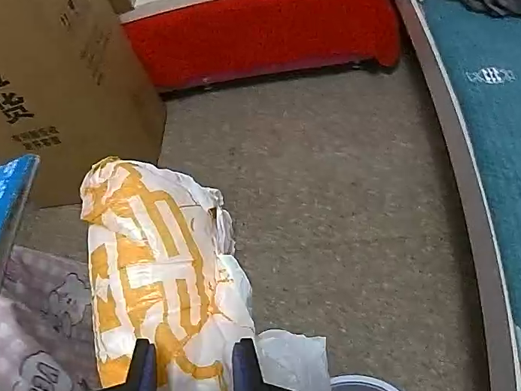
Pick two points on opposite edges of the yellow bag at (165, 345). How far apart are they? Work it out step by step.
Real size ≈ 4.7 cm
Endpoints: (96, 353), (253, 336)
Size in the image = √((253 − 96)² + (353 − 336)²) = 158 px
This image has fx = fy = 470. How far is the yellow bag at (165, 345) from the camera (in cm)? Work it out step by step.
Distance from the camera = focal length × real size ÷ size in the image = 470 × 4.7 ÷ 158 = 14.0 cm
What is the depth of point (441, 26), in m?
0.789
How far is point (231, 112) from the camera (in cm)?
144.3
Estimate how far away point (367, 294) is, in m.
1.008
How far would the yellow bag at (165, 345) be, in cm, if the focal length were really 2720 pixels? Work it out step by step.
Distance from the camera = focal length × real size ÷ size in the image = 2720 × 4.7 ÷ 158 = 80.9 cm
